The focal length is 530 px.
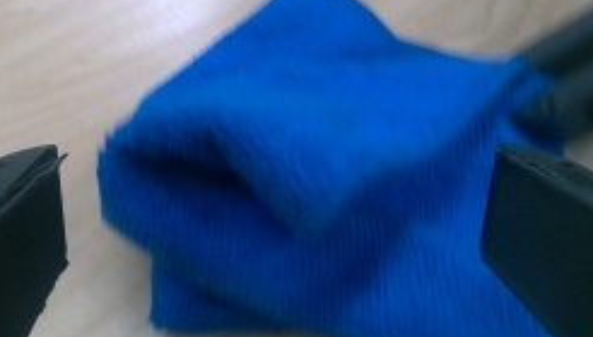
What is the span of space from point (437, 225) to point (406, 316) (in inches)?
1.18

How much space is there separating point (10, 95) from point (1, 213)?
161mm

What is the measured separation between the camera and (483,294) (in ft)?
0.500

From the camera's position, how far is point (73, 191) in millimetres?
180

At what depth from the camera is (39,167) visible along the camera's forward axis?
81 millimetres

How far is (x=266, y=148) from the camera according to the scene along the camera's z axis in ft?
0.426

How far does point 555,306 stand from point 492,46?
0.565 feet

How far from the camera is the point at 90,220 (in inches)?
6.83

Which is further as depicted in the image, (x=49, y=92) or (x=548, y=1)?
(x=548, y=1)

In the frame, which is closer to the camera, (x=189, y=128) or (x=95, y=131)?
(x=189, y=128)

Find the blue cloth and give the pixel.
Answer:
(333, 188)

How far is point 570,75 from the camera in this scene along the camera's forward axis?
17.6 cm

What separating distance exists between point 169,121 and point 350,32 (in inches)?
4.16

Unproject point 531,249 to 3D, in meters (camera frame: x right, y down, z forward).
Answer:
(0.036, 0.013, 0.089)

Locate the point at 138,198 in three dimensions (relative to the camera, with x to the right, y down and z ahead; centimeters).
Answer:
(-4.1, 0.8, 13.3)

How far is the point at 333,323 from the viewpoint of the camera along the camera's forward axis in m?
0.149

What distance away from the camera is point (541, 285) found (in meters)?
0.087
